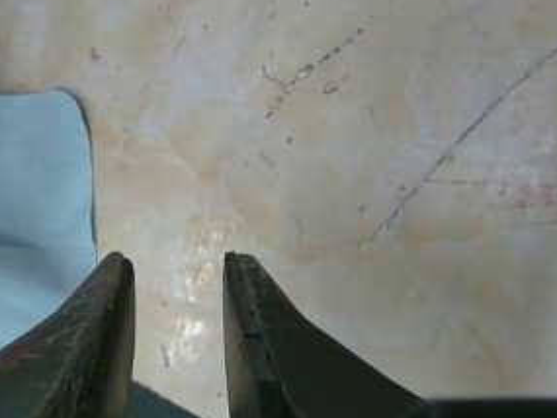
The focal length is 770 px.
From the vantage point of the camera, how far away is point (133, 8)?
21.0cm

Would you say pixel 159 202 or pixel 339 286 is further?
pixel 159 202

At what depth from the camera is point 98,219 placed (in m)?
0.219

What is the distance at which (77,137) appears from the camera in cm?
21.9

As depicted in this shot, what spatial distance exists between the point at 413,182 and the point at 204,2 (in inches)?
2.87

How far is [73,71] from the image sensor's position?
0.220 m

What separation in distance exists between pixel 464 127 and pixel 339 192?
0.033 m

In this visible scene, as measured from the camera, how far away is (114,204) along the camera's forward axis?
0.216 m

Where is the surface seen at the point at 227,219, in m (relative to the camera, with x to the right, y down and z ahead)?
(-0.014, 0.003, 0.200)

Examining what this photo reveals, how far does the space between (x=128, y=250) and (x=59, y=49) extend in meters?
0.064

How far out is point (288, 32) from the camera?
190mm

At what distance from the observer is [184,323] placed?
20.8cm

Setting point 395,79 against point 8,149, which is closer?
point 395,79

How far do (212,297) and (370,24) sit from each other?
8.1 centimetres

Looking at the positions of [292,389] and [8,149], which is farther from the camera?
[8,149]

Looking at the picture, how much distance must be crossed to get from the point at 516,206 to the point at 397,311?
3.6 centimetres

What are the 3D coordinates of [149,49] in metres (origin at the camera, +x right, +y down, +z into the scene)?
(-0.036, -0.044, 0.208)

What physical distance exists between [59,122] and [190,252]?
58 mm

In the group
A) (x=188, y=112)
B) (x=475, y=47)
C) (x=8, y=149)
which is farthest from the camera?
(x=8, y=149)

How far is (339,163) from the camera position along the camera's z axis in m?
0.186

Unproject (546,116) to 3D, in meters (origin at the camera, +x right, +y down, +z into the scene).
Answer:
(0.056, -0.020, 0.165)

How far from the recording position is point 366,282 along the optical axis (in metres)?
0.184

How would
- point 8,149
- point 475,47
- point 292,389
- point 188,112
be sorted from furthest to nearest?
1. point 8,149
2. point 188,112
3. point 475,47
4. point 292,389
